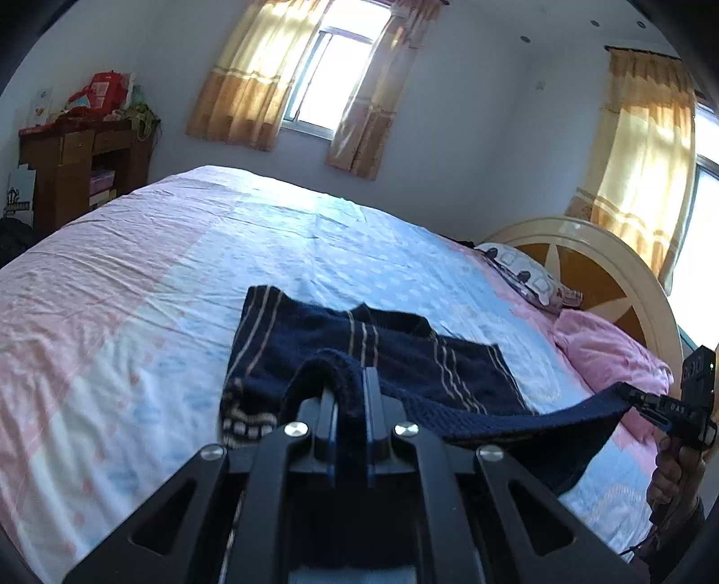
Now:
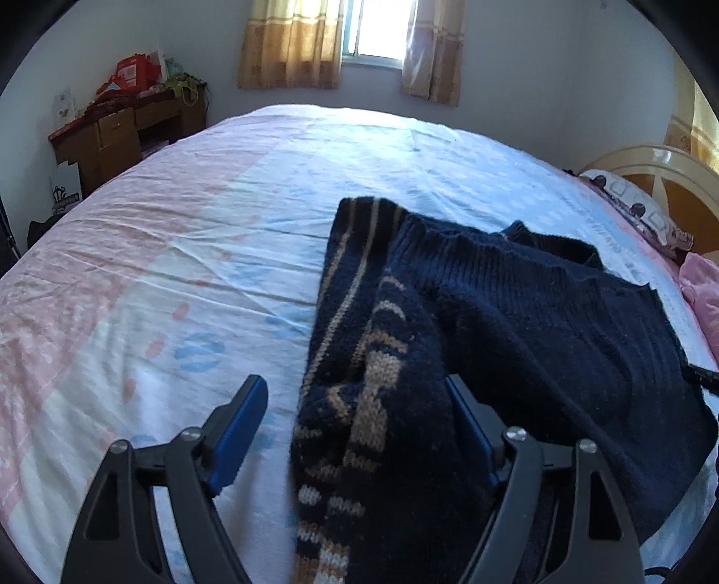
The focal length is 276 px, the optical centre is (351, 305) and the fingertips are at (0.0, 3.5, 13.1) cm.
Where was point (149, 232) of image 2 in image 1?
[128, 286]
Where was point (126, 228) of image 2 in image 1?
[110, 278]
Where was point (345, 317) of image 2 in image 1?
[245, 354]
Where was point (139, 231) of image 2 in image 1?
[120, 284]
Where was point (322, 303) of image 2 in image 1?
[234, 348]
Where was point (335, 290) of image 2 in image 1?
[241, 340]
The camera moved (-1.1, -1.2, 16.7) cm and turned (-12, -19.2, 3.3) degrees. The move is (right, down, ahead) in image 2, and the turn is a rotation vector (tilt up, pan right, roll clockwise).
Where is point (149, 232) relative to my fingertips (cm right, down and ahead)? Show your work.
Match in image 1: (128, 286)
Lens distortion: too large to triangulate
Depth ≈ 20.5 cm
Right of the camera ≈ -19.3 cm
Down from the camera ≈ -7.1 cm
From the fingertips = (right, down, depth) - fingertips = (-19.3, -7.1, 20.5) - (0.0, 3.5, 13.1) = (-19.3, -10.6, 7.4) cm
Would closing now pinch that exact spot? no
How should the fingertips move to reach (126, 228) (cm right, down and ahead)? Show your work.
Match in image 1: (110, 278)
Lens distortion: too large to triangulate
Depth ≈ 20.3 cm
Right of the camera ≈ -23.1 cm
Down from the camera ≈ -7.9 cm
From the fingertips = (right, down, depth) - fingertips = (-23.1, -7.9, 20.3) - (0.0, 3.5, 13.1) = (-23.1, -11.4, 7.2) cm
Would closing now pinch that exact spot? no
